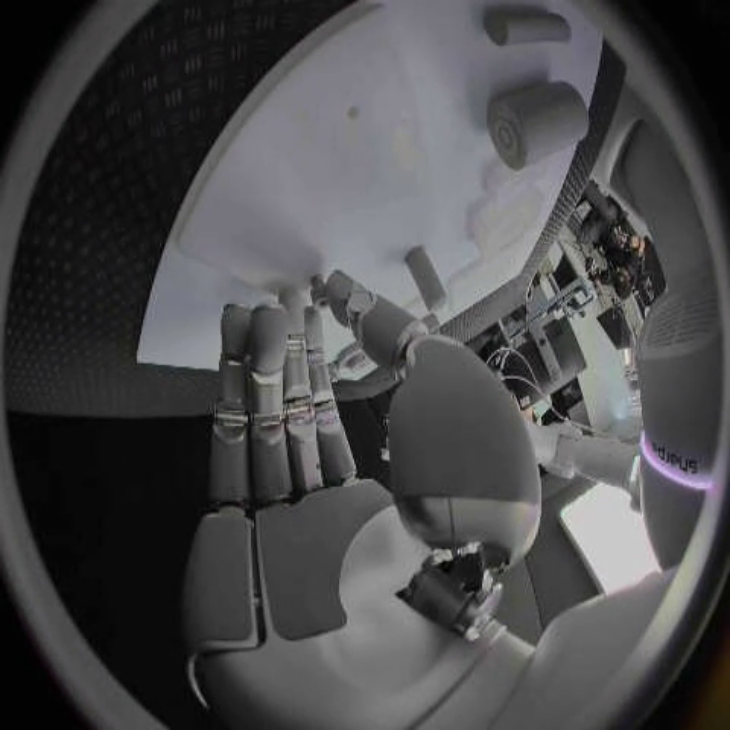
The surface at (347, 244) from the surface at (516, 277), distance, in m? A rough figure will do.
roughly 0.39 m
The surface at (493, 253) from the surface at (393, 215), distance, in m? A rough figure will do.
roughly 0.16 m
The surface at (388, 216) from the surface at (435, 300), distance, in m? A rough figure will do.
roughly 0.05 m
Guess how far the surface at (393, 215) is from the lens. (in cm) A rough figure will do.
roughly 12 cm
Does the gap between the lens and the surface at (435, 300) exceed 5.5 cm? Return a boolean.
true
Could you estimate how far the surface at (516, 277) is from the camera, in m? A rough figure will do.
roughly 0.33 m
